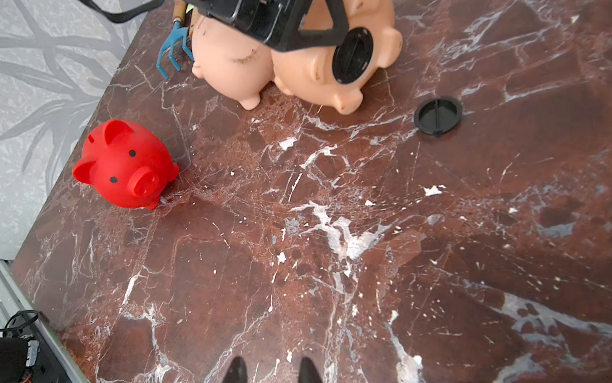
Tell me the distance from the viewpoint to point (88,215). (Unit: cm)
44.8
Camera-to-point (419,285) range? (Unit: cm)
22.5
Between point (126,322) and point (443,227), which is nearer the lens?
point (443,227)
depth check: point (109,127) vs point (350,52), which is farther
point (109,127)
